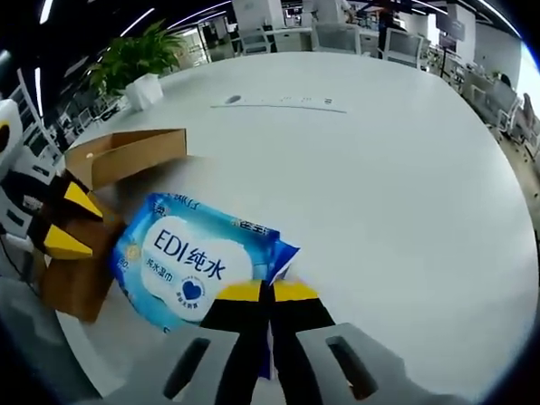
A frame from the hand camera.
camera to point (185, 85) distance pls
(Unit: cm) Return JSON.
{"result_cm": 60.3}
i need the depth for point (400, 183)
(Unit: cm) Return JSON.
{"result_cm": 18.4}
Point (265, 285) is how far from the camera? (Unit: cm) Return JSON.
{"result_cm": 10.4}
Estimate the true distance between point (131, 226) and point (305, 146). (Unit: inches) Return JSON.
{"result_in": 9.2}
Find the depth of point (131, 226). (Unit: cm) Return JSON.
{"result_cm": 16.1}
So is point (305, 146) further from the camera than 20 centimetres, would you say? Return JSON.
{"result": true}
